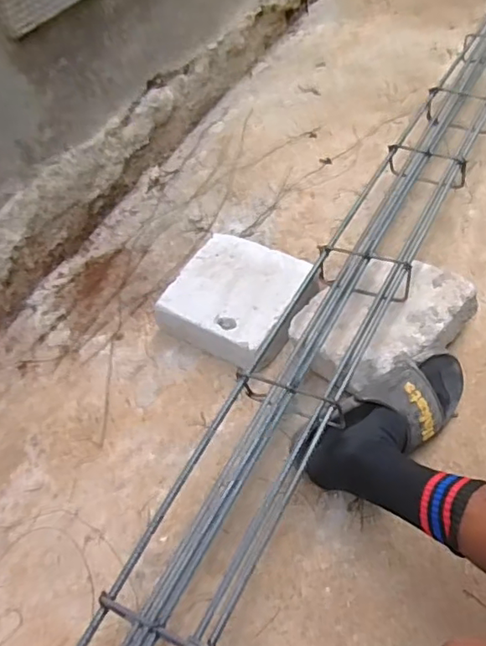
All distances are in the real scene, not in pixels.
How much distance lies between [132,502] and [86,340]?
1.089 feet

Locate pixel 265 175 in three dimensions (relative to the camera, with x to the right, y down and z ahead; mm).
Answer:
(55, -321, 1265)

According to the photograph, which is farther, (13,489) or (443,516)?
(13,489)

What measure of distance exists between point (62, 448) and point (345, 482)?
456 mm

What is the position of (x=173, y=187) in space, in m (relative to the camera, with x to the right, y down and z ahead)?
(-0.143, -0.292, 1.290)

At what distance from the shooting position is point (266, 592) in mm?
706

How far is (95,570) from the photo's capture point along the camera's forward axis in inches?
30.41

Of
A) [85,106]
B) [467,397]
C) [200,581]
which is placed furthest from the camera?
[85,106]

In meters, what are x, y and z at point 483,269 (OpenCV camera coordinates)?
(0.435, -0.094, 0.976)

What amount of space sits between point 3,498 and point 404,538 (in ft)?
1.91

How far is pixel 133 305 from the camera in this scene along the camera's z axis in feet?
3.52

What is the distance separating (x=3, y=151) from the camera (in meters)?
1.02

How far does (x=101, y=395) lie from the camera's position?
3.157 feet

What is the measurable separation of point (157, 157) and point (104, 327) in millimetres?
461

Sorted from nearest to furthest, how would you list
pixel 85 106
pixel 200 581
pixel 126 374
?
1. pixel 200 581
2. pixel 126 374
3. pixel 85 106

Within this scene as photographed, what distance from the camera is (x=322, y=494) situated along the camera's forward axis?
0.77 m

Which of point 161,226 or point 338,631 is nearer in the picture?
point 338,631

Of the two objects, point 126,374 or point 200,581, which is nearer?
point 200,581

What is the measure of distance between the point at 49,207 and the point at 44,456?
0.45 meters

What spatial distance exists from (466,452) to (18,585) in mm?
637

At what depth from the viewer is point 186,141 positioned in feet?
4.61

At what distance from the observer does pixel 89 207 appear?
1.16 metres

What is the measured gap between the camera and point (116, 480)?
0.85m
